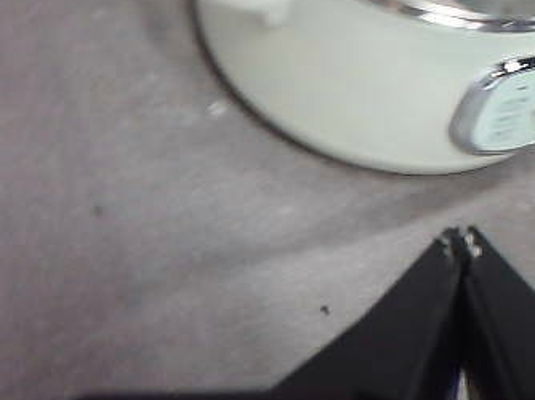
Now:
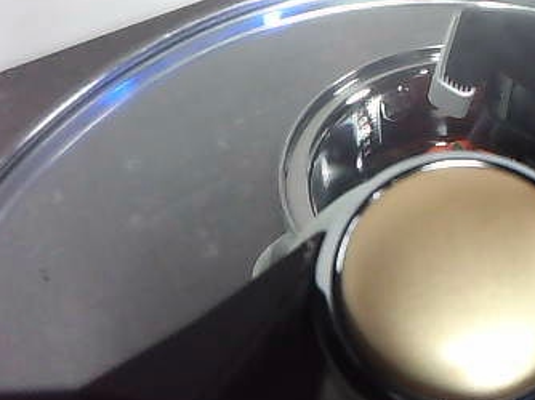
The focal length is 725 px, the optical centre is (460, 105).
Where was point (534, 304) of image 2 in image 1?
moved
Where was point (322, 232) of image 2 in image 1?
moved
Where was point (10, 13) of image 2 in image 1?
out of view
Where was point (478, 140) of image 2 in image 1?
out of view
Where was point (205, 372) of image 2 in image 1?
on the gripper
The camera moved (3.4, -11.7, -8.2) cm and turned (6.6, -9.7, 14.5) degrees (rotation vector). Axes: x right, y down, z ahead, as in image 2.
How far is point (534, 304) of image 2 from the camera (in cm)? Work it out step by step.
Match in image 1: it moved, so can't triangulate
Depth ≈ 10.2 cm
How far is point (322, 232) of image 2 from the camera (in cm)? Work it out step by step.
Match in image 1: it moved, so can't triangulate
Depth ≈ 12.0 cm
